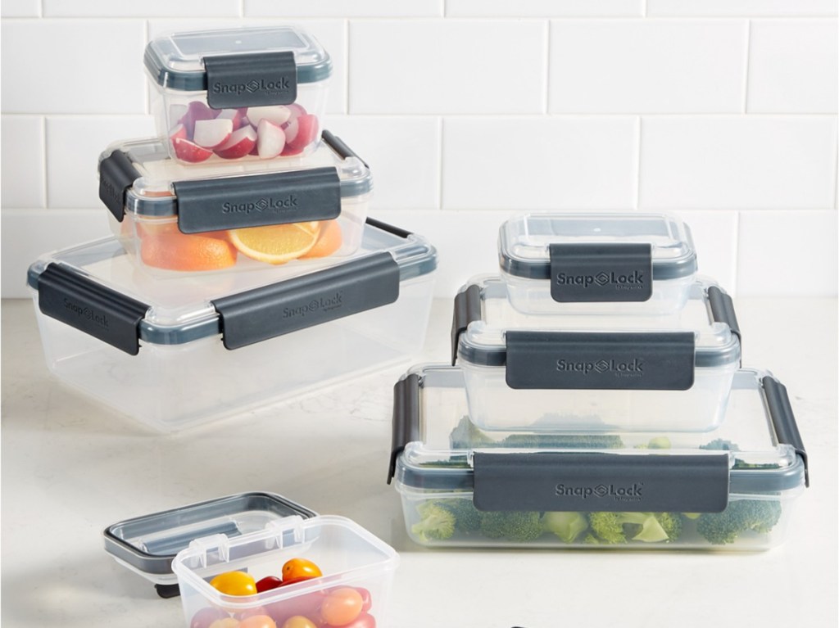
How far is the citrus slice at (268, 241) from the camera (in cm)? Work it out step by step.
Edges: (229, 240), (320, 232)
Actual size ≈ 6.2 cm
Size in the image = √((320 − 229)² + (240 − 232)²) = 91 px
Focal length ≈ 2640 px
Depth = focal length × actual size / size in the image = 2640 × 6.2 / 91 = 179.9 cm
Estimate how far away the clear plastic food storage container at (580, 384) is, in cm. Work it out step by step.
Edges: (455, 349), (741, 357)
Actual size ≈ 17.6 cm
Size in the image = √((741 − 455)² + (357 − 349)²) = 286 px
Depth = focal length × actual size / size in the image = 2640 × 17.6 / 286 = 162.5 cm
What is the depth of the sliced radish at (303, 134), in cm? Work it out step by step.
Edges: (300, 114), (300, 153)
Actual size ≈ 2.6 cm
Size in the image = 153 − 114 = 39 px
Depth = focal length × actual size / size in the image = 2640 × 2.6 / 39 = 176.0 cm
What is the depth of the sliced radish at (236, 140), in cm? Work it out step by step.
Edges: (219, 157), (251, 126)
Actual size ≈ 3.0 cm
Size in the image = √((251 − 219)² + (157 − 126)²) = 45 px
Depth = focal length × actual size / size in the image = 2640 × 3.0 / 45 = 176.0 cm
